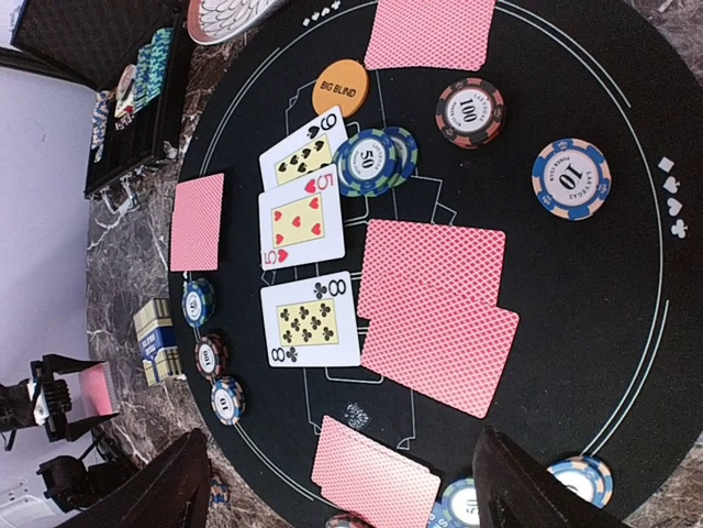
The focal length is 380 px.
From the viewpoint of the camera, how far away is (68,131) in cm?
61.0

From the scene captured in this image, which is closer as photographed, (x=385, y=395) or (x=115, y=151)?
(x=385, y=395)

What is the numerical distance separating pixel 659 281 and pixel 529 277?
2.77 inches

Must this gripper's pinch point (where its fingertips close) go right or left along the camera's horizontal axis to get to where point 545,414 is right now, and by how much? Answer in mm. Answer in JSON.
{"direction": "right", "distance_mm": 108}

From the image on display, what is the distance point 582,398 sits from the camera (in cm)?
15.8

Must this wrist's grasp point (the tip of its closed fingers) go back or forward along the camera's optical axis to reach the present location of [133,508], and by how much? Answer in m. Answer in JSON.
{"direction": "back", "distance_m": 0.039}

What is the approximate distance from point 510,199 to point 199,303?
0.268m

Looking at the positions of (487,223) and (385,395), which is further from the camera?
(385,395)

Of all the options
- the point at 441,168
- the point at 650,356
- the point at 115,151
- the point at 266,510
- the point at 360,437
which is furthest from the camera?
the point at 115,151

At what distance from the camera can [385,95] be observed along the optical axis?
0.233 metres

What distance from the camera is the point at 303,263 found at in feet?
0.887

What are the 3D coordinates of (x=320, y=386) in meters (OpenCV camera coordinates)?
(-0.015, 0.087, 0.260)

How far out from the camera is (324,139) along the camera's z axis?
259 millimetres

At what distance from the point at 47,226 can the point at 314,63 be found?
652 millimetres

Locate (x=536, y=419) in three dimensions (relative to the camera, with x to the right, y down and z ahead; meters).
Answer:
(0.105, 0.083, 0.172)

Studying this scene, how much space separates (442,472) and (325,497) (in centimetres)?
10.4

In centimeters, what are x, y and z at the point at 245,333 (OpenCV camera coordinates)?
(-8.1, 5.8, 30.9)

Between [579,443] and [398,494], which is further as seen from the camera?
[398,494]

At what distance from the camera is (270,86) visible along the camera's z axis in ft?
0.990

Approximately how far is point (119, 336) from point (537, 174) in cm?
57.1

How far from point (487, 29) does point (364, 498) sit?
32.3 centimetres

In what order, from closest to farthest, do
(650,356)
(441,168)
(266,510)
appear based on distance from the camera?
1. (650,356)
2. (441,168)
3. (266,510)

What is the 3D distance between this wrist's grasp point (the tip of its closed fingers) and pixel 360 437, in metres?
0.158

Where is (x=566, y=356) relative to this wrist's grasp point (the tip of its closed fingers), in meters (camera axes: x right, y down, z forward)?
(0.115, -0.005, 0.072)

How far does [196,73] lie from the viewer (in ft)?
1.275

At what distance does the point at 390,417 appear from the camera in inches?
8.91

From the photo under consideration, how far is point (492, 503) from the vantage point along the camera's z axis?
80 millimetres
